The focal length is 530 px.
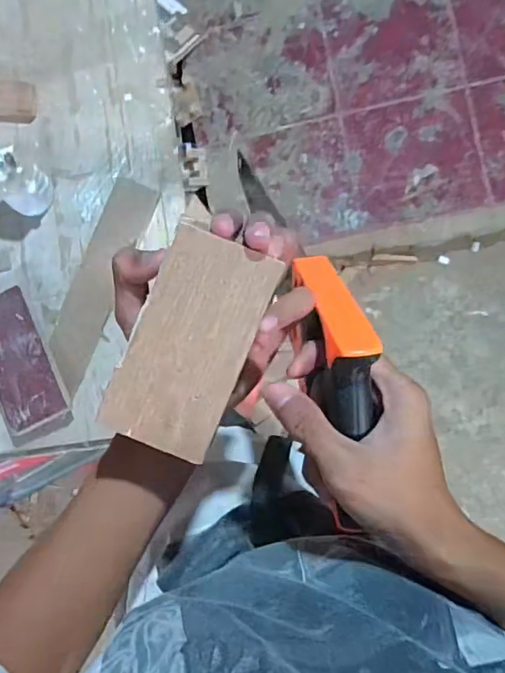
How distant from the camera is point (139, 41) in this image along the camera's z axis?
0.78 metres

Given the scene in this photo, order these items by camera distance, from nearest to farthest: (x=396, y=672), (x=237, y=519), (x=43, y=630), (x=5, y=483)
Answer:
(x=396, y=672) < (x=43, y=630) < (x=237, y=519) < (x=5, y=483)

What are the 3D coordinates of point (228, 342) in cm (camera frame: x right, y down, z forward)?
(-1.4, 0.5, 28.6)

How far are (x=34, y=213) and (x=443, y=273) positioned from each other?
1.04m

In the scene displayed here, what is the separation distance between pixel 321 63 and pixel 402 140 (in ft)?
0.90

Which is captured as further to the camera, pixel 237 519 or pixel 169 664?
pixel 237 519

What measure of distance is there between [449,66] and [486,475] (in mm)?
987

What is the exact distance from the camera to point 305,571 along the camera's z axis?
0.33 meters

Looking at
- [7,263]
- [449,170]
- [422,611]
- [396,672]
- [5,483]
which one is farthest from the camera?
[449,170]

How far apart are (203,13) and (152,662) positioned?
149.0 cm

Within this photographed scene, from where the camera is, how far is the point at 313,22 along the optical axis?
1391 millimetres

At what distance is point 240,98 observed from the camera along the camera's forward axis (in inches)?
53.97

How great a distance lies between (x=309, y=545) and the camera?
34.3 centimetres

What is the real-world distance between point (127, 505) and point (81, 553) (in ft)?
0.15

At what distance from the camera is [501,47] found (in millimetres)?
1373

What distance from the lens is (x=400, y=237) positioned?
135.3 centimetres

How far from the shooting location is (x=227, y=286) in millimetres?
283

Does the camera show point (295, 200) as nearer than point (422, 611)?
No

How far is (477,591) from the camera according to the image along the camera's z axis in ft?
0.95

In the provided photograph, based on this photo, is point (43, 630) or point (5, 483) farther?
point (5, 483)

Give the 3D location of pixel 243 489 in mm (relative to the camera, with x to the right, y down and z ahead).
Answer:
(-10, 136, 457)

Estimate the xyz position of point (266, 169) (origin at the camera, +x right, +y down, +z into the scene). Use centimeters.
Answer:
(2.3, -40.3, 135.6)

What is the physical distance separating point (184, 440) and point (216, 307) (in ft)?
0.25
